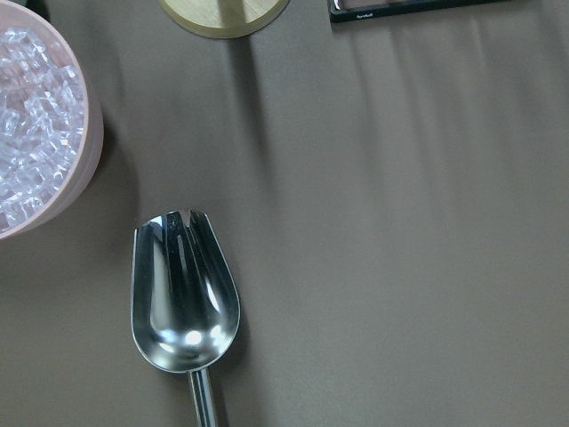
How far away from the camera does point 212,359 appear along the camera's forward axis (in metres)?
0.35

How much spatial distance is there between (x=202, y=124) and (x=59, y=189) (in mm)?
150

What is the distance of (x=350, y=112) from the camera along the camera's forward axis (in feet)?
1.34

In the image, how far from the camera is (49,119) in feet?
1.20

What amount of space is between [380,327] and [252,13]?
33.2cm

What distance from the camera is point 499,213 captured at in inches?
15.67

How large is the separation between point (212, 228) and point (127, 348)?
143 mm

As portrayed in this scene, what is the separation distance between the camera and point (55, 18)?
42.3 cm

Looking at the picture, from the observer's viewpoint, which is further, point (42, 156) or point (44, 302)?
point (44, 302)

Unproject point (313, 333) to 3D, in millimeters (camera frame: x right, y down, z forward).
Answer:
(27, 117, 396)

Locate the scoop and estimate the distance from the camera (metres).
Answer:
[185,298], 0.375 metres

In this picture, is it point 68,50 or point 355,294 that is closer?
point 68,50

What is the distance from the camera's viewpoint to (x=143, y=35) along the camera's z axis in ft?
1.38

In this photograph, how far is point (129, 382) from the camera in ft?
1.30

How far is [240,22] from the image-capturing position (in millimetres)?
408

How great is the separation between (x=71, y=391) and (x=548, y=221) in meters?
0.49

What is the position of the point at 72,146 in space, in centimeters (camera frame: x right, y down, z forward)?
(-18.5, -5.7, 35.6)
